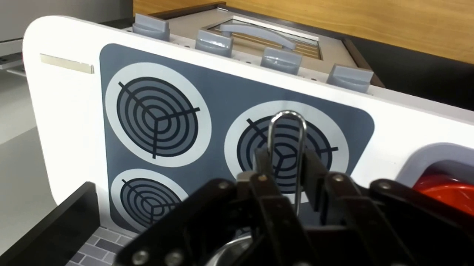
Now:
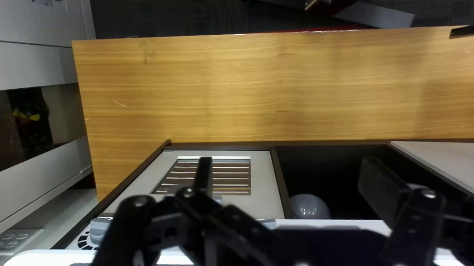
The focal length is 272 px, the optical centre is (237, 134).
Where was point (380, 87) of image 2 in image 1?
out of view
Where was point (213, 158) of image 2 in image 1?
[274, 28]
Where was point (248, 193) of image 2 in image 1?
[319, 60]
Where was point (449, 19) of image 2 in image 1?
out of view
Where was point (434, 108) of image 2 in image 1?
out of view
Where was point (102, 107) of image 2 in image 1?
out of view
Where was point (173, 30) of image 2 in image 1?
out of view
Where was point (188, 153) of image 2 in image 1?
[245, 17]
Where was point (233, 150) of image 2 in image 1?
[297, 29]
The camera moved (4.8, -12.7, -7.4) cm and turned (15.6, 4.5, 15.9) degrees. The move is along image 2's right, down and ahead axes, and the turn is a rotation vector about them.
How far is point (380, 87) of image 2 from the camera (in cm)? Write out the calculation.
Same point in image 1: out of view, so can't triangulate
Estimated depth ≈ 71.8 cm
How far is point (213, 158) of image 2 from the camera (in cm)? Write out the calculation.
Same point in image 1: (274, 28)
Lens distortion: small
Without the rotation = (274, 28) rotated by (-15.6, -4.5, -15.9) degrees = (232, 104)
Disparity in y = 104 - 158 = -54 px
Pixels from centre = 104 - 134 = -30 px
Depth = (focal length × move down - pixels from centre × move ahead) / disparity = (272 × (-12.7) - (-30) × (-7.4)) / (-54) = (-3454.4 - 222) / (-54) = -3676.4 / (-54) = 68.1 cm
